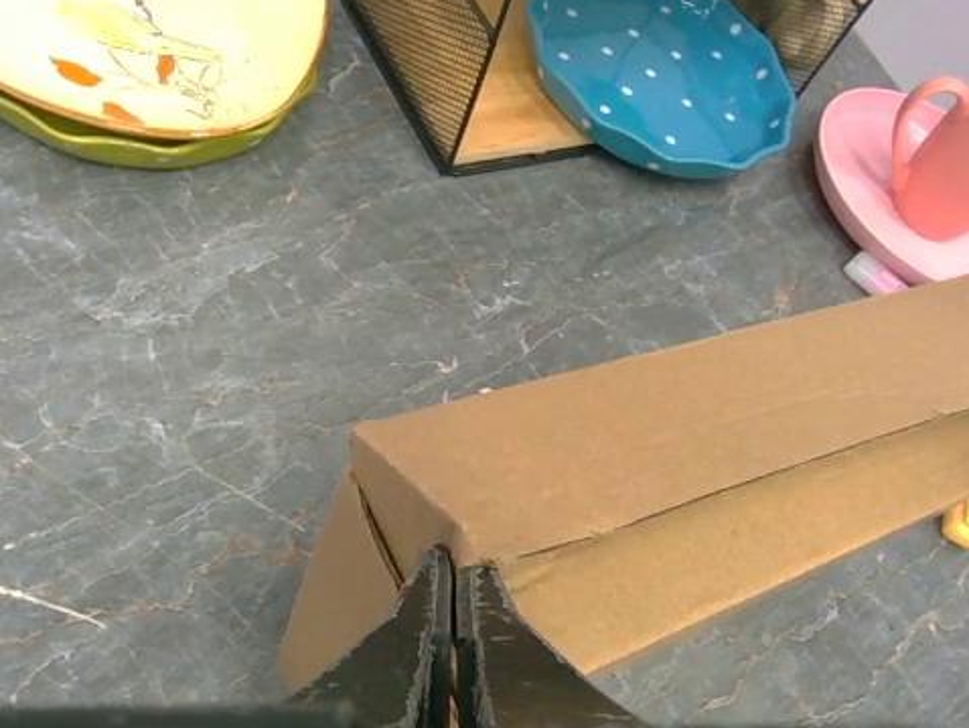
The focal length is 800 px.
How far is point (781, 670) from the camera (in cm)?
39.4
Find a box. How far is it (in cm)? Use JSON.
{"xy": [641, 493], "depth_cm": 15.7}
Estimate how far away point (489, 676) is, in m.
0.09
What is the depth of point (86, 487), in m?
0.33
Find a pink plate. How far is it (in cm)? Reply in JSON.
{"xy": [852, 153], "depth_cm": 57.8}
